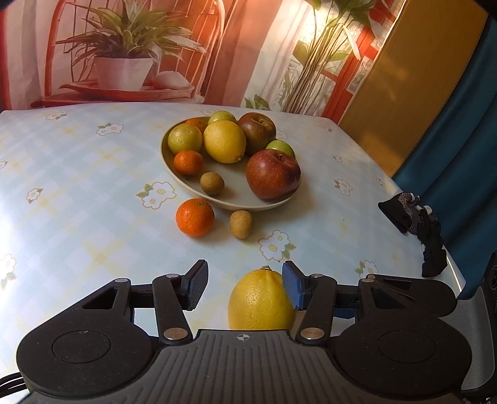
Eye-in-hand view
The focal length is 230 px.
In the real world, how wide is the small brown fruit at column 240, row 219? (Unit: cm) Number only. 2.3
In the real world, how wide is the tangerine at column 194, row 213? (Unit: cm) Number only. 3.7
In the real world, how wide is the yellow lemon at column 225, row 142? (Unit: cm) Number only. 5.4
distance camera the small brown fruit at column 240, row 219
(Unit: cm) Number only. 23.5
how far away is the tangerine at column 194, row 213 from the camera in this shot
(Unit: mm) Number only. 214
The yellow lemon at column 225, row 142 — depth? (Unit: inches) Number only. 11.1
